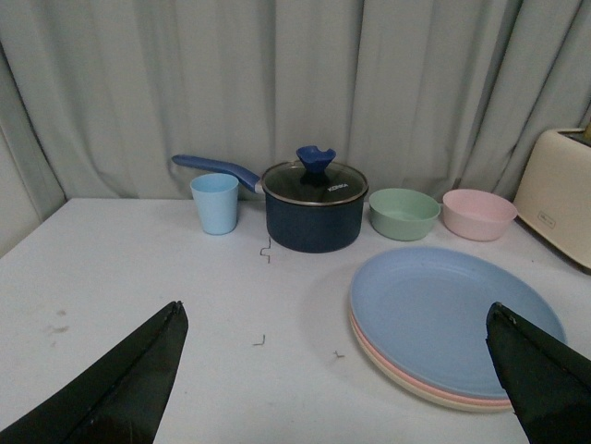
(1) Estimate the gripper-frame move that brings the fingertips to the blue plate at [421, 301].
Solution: right: 0.151m / down: 0.244m / forward: 0.279m
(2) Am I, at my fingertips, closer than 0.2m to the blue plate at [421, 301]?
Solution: no
